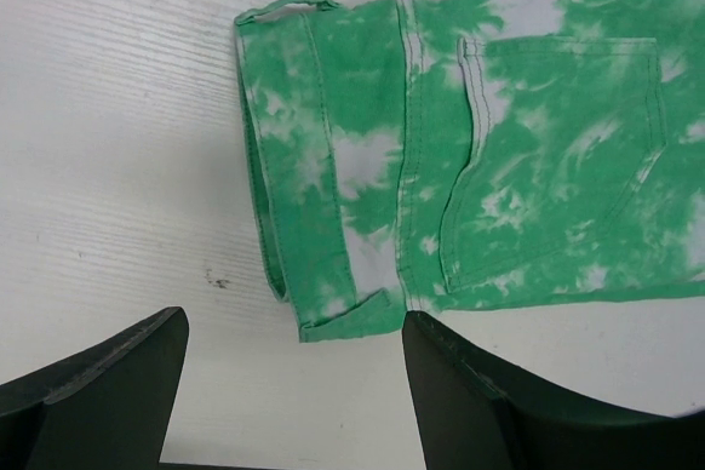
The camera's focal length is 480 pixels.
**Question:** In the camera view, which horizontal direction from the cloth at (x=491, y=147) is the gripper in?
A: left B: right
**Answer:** A: left

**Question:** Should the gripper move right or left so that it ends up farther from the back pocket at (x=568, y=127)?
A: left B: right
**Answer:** A: left

